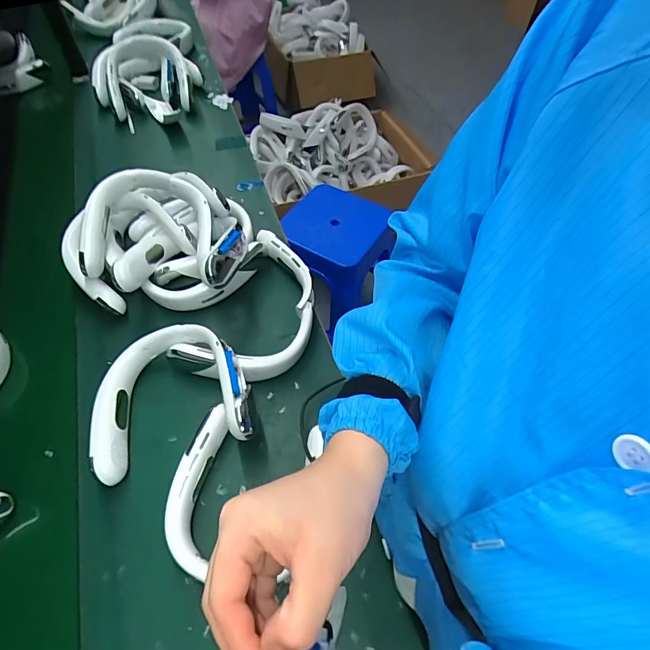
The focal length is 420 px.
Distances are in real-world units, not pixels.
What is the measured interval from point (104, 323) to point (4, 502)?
0.296 meters

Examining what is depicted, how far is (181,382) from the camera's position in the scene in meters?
0.647

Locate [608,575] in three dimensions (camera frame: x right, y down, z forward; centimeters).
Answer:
(12.9, 11.4, 19.2)

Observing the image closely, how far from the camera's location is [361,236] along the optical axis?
1.278 meters

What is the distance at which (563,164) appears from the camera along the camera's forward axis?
0.206 metres

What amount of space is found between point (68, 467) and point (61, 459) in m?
0.017

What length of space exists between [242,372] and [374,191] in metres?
1.308

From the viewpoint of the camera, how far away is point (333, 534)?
22.1 centimetres

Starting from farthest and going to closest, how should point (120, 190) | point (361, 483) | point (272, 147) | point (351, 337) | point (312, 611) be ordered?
point (272, 147)
point (120, 190)
point (351, 337)
point (361, 483)
point (312, 611)

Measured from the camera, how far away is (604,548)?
193mm

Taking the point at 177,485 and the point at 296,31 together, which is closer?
the point at 177,485

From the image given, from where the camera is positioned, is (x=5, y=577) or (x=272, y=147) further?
(x=272, y=147)

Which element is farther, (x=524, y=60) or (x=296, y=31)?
(x=296, y=31)

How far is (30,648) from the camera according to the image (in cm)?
52.6

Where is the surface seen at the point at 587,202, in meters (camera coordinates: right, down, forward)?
(0.127, -0.059, 0.205)

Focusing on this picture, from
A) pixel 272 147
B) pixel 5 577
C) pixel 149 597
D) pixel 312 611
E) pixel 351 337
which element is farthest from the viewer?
pixel 272 147

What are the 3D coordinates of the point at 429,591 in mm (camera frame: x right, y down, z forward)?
(89, 227, 360)

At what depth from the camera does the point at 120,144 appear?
1026mm

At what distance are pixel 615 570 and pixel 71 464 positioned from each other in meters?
0.660

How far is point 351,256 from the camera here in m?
1.212

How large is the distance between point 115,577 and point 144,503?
84mm

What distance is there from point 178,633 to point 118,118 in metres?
1.062

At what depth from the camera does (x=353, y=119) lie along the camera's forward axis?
1783 mm
